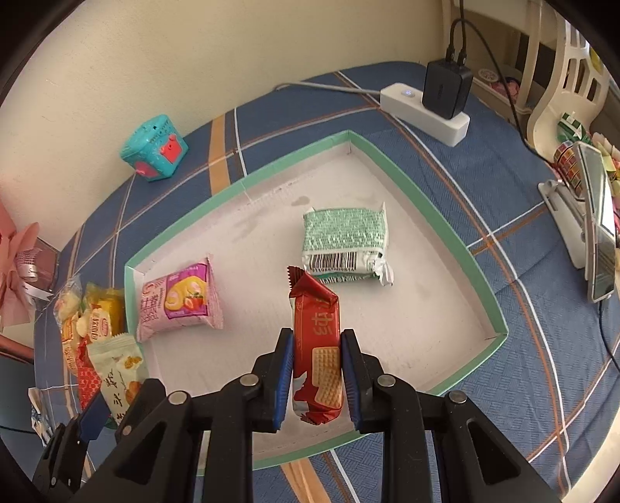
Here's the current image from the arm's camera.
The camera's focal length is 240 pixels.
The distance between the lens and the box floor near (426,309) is 6.5 inches.
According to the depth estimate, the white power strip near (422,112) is 8.3 inches from the camera.
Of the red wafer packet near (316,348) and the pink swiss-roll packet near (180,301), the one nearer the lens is the red wafer packet.
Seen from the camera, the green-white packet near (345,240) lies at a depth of 6.6 inches.
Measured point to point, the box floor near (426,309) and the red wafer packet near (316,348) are 4.0 inches apart.
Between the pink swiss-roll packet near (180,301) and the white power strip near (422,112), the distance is 12.6 inches.
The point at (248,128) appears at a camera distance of 11.5 inches.
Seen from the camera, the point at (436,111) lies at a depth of 7.8 inches.
